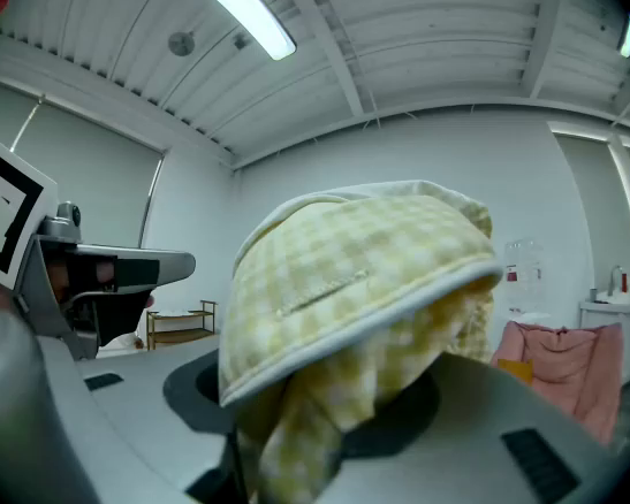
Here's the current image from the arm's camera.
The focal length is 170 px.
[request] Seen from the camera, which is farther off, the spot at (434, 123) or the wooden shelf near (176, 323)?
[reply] The wooden shelf near (176, 323) is further.
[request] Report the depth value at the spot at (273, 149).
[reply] Looks like 1.9 metres.
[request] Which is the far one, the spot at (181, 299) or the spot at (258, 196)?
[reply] I'd go with the spot at (258, 196).
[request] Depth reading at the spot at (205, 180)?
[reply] Roughly 1.9 metres from the viewpoint.
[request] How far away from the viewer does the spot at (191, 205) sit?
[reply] It's about 1.8 metres away.
